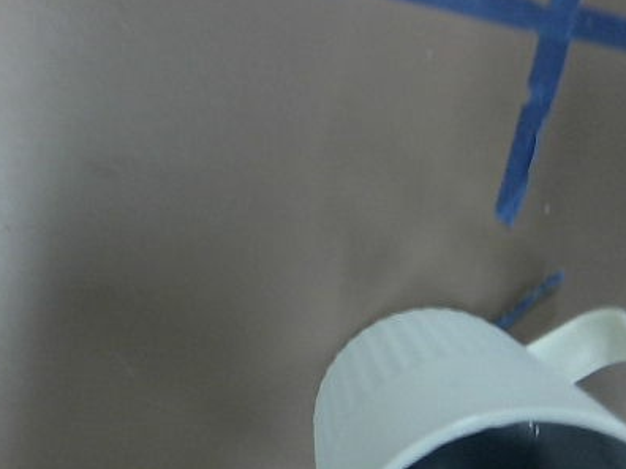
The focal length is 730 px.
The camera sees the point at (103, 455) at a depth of 24.2cm.
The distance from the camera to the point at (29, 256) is 23.1cm.
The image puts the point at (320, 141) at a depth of 23.2cm.
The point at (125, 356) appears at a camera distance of 23.8cm.
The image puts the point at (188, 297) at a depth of 23.6cm.
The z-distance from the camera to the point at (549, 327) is 24.7cm.
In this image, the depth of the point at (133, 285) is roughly 23.5cm.
